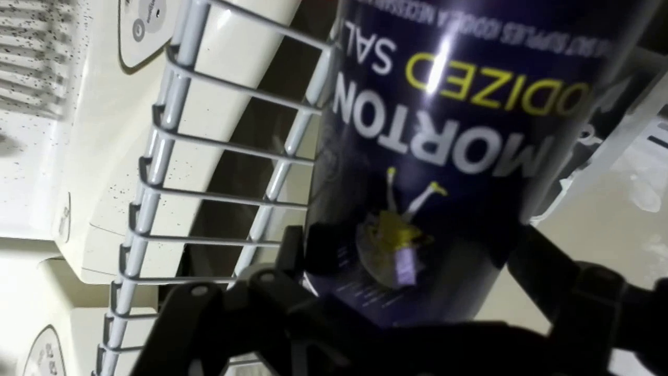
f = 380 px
the spot at pixel (519,138) depth (mm): 94
depth reading for the spot at pixel (644,166) (mm): 275
the spot at pixel (46,247) depth value (mm): 472
depth to the spot at pixel (240,19) (mm): 284
